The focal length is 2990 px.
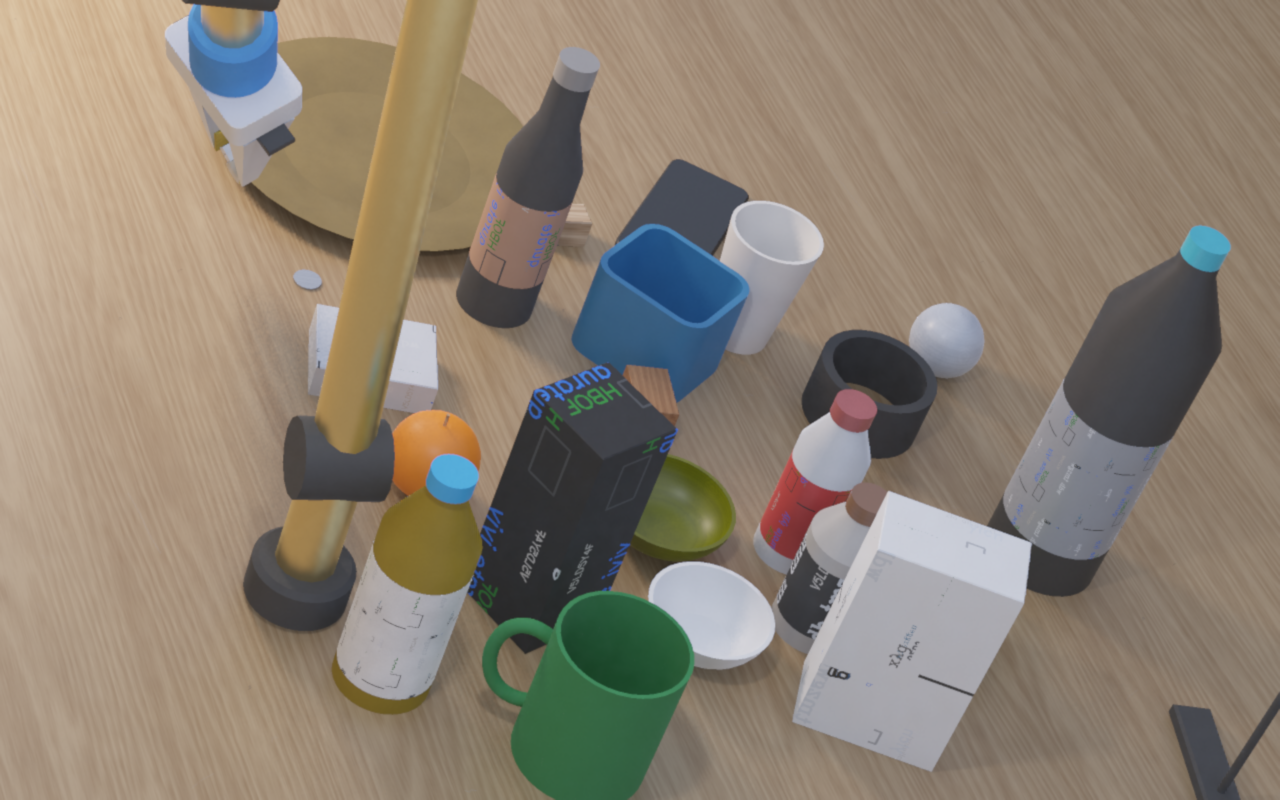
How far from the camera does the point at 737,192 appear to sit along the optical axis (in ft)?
8.05

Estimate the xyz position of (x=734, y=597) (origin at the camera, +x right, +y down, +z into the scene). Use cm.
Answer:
(6.6, 13.7, 207.4)

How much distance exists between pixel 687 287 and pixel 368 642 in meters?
0.50

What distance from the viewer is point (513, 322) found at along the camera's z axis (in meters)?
2.25

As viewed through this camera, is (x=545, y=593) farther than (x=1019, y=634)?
No

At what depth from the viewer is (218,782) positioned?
183.9 cm

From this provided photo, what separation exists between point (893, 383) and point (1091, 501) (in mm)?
228

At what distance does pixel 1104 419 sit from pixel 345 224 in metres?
0.59

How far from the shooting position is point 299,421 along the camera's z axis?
6.161ft

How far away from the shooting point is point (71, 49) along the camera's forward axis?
2.34 meters

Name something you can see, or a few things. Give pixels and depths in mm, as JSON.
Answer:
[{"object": "coin", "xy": [307, 280], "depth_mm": 2216}, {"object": "bottle", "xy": [410, 593], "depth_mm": 1851}]

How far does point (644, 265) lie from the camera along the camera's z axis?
7.506 feet

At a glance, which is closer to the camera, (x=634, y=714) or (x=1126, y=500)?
(x=634, y=714)

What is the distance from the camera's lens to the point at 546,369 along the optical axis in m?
2.23

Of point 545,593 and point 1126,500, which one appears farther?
point 1126,500

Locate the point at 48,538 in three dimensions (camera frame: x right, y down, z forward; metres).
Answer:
(-0.385, 0.090, 1.947)

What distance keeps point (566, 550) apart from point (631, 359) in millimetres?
321

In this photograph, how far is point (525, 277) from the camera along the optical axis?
2.22m
